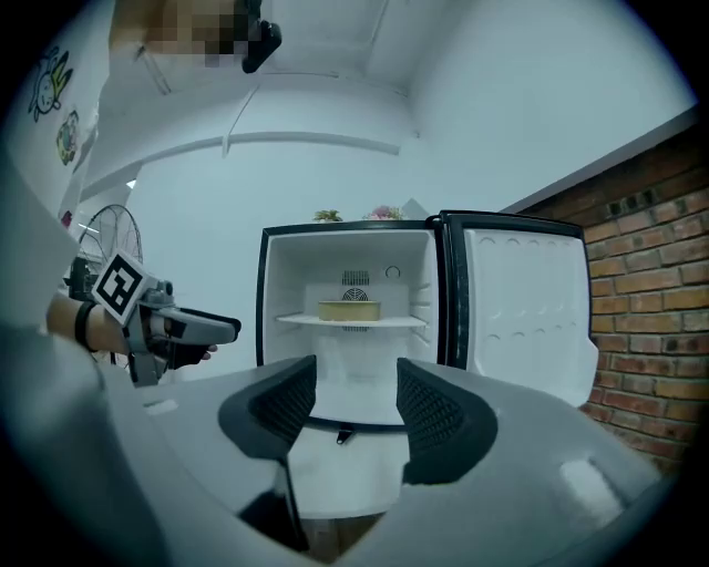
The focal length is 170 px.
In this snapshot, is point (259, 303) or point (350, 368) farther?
point (350, 368)

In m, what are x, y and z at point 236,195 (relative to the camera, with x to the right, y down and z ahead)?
(-0.688, -0.477, 0.792)

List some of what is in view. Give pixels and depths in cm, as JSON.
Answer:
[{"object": "container", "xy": [350, 310], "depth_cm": 38.5}]

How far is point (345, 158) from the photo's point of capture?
94.7 centimetres

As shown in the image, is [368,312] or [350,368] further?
[350,368]

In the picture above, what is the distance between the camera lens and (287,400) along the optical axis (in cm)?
7.4

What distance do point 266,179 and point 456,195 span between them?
1.072 meters

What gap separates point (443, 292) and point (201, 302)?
1.075 metres

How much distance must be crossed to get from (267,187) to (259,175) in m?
0.114

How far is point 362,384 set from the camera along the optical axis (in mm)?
449

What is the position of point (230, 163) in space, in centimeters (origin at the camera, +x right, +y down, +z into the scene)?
(-79.8, -73.5, 79.9)

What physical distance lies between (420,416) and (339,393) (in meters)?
0.412

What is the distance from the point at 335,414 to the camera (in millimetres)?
313

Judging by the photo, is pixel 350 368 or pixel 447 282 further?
pixel 350 368

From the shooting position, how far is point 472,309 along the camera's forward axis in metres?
0.242

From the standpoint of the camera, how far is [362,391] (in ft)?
1.355

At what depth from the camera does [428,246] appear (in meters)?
0.333

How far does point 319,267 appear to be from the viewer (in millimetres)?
551
